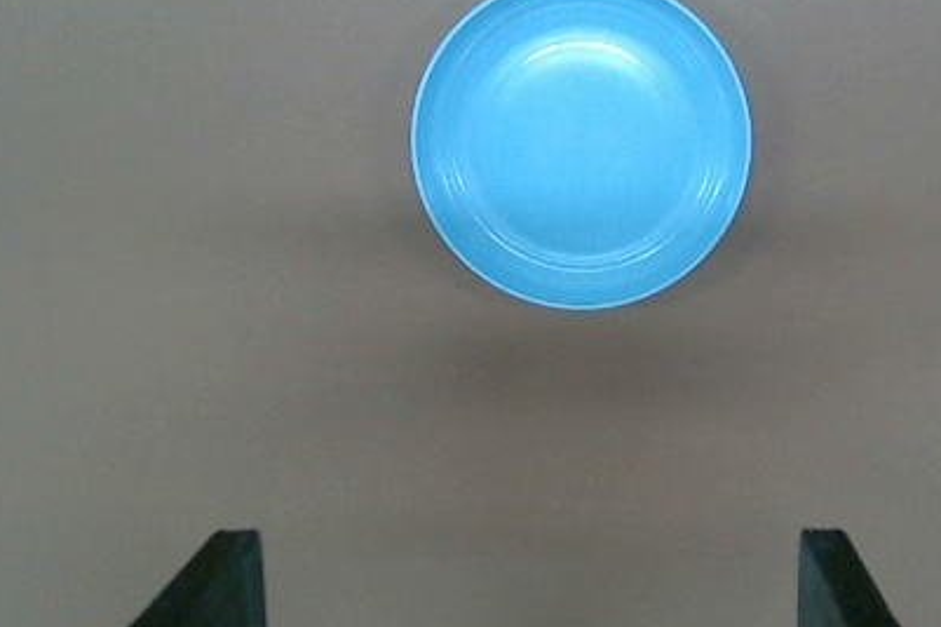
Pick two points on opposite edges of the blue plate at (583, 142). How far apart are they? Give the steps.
Real span ≈ 19.9 cm
Opposite edges: (409, 140), (752, 140)
Span in the image = 752 − 409 = 343 px
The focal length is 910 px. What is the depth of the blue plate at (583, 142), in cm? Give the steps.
Depth = focal length × real span / span in the image = 910 × 19.9 / 343 = 52.8 cm
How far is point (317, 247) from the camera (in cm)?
56.6
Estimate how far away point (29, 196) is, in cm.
56.2
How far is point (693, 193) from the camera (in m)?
0.546
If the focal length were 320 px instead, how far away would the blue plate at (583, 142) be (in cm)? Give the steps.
Depth = focal length × real span / span in the image = 320 × 19.9 / 343 = 18.6 cm
